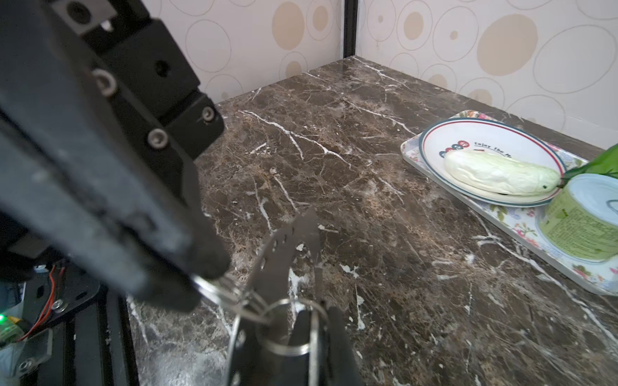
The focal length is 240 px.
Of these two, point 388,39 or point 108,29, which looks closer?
point 108,29

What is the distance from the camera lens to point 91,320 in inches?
10.35

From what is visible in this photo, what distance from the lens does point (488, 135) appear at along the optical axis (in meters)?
0.398

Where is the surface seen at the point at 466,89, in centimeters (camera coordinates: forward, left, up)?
(55.2, -38.6, 23.8)

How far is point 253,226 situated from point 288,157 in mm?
146

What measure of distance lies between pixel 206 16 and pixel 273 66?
199mm

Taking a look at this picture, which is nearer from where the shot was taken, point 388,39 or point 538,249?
point 538,249

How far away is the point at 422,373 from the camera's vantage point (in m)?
0.208

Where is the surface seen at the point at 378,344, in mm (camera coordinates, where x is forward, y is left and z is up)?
(225, -68, -136)

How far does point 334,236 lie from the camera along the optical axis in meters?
0.309

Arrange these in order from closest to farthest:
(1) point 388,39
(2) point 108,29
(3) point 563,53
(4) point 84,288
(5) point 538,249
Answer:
(2) point 108,29, (5) point 538,249, (4) point 84,288, (3) point 563,53, (1) point 388,39

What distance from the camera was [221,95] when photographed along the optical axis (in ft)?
2.087

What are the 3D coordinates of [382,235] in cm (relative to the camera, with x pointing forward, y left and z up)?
(30.4, -9.7, -5.2)

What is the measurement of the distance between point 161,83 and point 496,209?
0.388m

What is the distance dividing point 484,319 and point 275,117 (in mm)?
469

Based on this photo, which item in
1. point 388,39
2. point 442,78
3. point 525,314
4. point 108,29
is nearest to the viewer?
point 108,29

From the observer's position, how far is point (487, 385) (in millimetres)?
198

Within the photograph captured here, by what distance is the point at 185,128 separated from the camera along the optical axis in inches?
4.33

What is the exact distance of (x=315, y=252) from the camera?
286mm

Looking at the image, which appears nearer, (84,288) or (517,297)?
(517,297)

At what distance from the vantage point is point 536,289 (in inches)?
9.62

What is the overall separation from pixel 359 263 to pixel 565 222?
23.4cm

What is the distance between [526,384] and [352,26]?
0.839 metres
